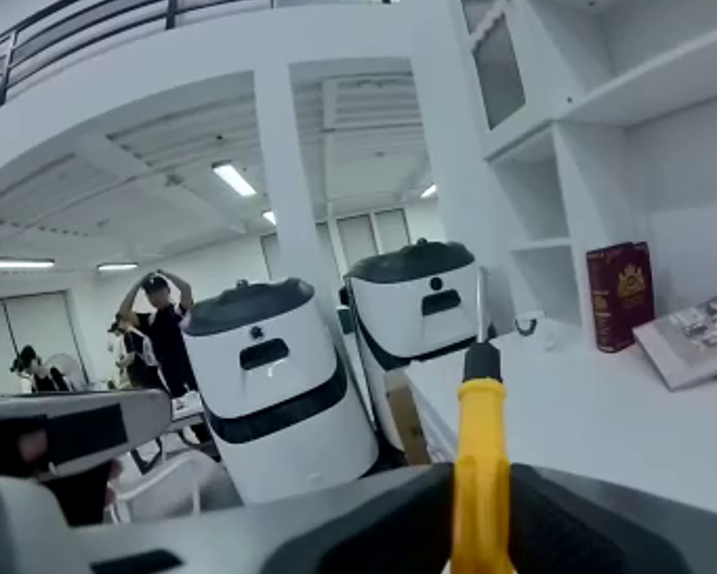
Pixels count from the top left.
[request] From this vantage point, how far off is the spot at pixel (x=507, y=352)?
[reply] 72.9 cm or so.
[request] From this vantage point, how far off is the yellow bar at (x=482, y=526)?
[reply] 8.4 cm or so.
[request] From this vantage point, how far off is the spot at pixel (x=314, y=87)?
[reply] 266.6 cm or so.
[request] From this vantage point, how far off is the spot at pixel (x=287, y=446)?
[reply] 117.9 cm or so.
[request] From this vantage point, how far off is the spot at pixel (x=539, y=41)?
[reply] 51.4 cm or so.
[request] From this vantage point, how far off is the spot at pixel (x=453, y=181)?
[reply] 174.3 cm or so.
